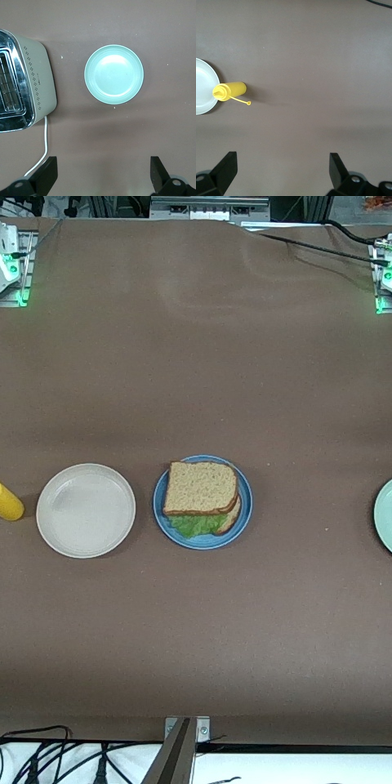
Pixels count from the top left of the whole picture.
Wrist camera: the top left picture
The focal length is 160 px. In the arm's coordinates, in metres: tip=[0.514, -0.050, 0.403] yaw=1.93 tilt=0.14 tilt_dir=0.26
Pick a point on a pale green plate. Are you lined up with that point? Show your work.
Pale green plate: at (114, 74)
Spot straight below the gripper: (112, 91)
Offset right in the picture ≈ 0.004 m
Offset up in the picture ≈ 0.059 m
Picture right, in the arm's axes = (cos(yaw), sin(yaw)) = (cos(1.93), sin(1.93)) = (-0.352, 0.936)
Picture up, in the arm's axes = (-sin(yaw), cos(yaw)) = (-0.936, -0.352)
Move = offset right × picture right + offset up × picture up = 0.004 × (-0.352, 0.936) + 0.059 × (-0.936, -0.352) = (-0.057, -0.017) m
New position = tip + move = (0.514, -0.050) + (-0.057, -0.017) = (0.457, -0.067) m
Distance to move = √((-0.057)² + (-0.017)²) = 0.059 m
Lined up (within 0.02 m)? 0.059 ≥ 0.02, so no
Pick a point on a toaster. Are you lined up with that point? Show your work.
Toaster: at (11, 79)
Spot straight below the gripper: (112, 91)
Offset right in the picture ≈ -0.239 m
Offset up in the picture ≈ 0.063 m
Picture right, in the arm's axes = (cos(yaw), sin(yaw)) = (cos(1.93), sin(1.93)) = (-0.352, 0.936)
Picture up, in the arm's axes = (-sin(yaw), cos(yaw)) = (-0.936, -0.352)
Move = offset right × picture right + offset up × picture up = -0.239 × (-0.352, 0.936) + 0.063 × (-0.936, -0.352) = (0.025, -0.246) m
New position = tip + move = (0.514, -0.050) + (0.025, -0.246) = (0.539, -0.296) m
Distance to move = √(0.025² + (-0.246)²) = 0.247 m
Lined up (within 0.02 m)? 0.247 ≥ 0.02, so no
